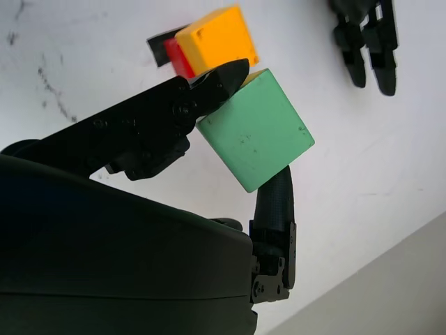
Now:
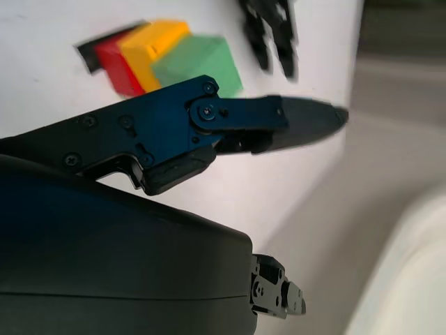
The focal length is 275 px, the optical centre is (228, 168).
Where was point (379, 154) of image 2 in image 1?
out of view
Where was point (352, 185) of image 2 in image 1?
out of view
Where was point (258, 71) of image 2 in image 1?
[349, 87]
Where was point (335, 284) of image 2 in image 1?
out of view
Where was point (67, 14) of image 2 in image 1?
[144, 9]
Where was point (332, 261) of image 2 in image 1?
out of view
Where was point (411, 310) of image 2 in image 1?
out of view
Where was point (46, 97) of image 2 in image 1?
[115, 82]
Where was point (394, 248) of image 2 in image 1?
out of view
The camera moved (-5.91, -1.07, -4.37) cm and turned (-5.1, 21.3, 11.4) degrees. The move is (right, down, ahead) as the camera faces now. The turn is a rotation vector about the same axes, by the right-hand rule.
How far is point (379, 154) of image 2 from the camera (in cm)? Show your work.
Match in image 1: out of view, so can't triangulate
Depth by eye ~ 104.9 cm
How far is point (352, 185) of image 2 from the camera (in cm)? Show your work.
Match in image 1: out of view, so can't triangulate
Depth by eye ~ 93.4 cm
